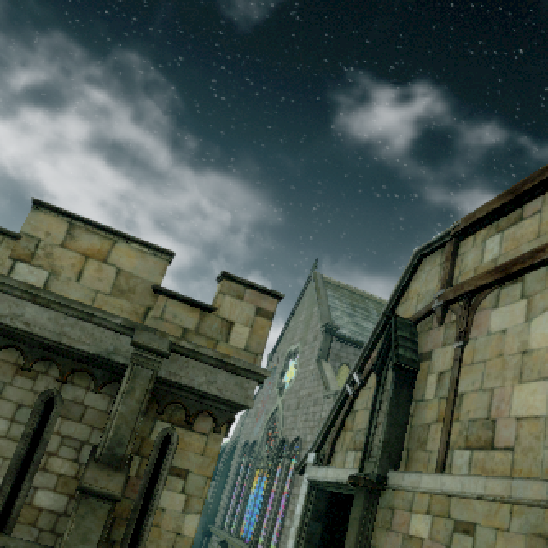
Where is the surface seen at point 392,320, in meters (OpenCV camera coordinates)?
(2.87, 1.21, 12.94)

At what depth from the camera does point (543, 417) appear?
27.2 feet

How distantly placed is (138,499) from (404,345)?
7.10m

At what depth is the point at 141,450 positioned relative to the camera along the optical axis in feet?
27.8

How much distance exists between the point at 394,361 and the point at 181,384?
5.44 metres

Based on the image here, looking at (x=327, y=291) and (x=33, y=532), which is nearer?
(x=33, y=532)

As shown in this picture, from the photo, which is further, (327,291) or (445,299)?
(327,291)

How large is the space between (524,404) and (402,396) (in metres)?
3.44

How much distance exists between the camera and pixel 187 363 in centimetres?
897

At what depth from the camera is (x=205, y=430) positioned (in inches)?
352

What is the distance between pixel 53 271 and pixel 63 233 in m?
0.71

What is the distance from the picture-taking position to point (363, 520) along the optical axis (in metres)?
10.9

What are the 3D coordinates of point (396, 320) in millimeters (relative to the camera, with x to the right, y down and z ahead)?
(2958, 1212, 12959)

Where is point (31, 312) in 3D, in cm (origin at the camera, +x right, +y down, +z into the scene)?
(-399, 67, 839)

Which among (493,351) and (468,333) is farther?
(468,333)

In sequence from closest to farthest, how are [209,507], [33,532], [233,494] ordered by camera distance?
[33,532] → [233,494] → [209,507]

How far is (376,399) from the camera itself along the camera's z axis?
41.2ft

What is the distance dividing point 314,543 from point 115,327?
375 inches

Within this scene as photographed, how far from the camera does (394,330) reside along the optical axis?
500 inches

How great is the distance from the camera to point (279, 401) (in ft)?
120

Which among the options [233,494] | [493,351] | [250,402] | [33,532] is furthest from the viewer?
[233,494]

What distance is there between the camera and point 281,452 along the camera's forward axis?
33.1m

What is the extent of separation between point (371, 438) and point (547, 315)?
488 cm
